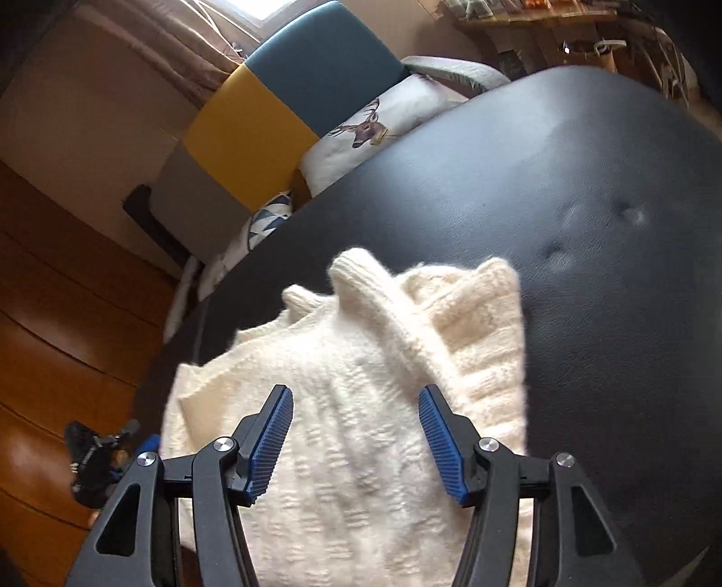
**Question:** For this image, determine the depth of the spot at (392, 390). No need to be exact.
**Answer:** Roughly 15 cm

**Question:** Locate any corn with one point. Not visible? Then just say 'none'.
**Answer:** none

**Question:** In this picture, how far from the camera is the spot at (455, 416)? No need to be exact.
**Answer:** Roughly 9 cm

